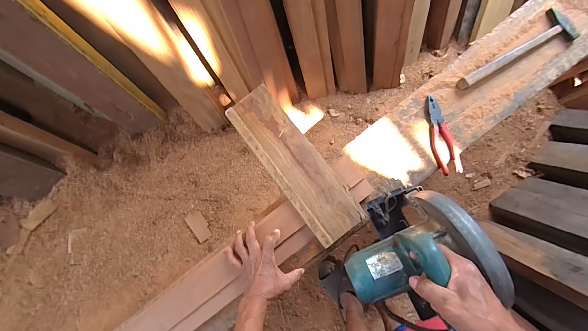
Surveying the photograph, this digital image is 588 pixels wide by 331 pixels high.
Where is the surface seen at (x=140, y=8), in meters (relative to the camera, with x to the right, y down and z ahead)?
(-0.327, -0.335, 0.560)

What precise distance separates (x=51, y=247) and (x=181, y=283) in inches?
19.60

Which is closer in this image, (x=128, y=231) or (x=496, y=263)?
(x=496, y=263)

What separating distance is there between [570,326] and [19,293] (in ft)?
5.008

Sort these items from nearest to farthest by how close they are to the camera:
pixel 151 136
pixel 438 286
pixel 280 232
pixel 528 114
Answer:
pixel 438 286
pixel 280 232
pixel 151 136
pixel 528 114

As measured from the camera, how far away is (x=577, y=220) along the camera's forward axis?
2.664ft

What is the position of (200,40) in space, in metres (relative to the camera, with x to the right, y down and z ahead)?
(-0.243, -0.324, 0.682)

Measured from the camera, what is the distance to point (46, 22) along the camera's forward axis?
1.865ft

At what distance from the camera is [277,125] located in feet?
2.041

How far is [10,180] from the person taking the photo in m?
0.758

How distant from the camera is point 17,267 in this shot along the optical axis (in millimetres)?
746

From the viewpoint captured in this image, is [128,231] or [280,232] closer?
[280,232]

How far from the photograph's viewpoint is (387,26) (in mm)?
780

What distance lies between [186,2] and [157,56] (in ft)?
0.524

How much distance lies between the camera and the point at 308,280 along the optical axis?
119.2cm

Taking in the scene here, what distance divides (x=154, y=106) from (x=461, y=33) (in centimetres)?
120.0

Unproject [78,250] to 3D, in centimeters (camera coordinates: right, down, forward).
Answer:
(-64.7, 25.5, 78.9)

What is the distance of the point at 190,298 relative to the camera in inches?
23.52

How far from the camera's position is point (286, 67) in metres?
0.848

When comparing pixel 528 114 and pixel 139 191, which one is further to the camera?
pixel 528 114

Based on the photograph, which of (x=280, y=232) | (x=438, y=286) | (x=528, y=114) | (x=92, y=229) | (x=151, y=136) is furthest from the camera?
(x=528, y=114)

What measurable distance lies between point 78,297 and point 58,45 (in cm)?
66.9

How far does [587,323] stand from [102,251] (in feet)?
4.463
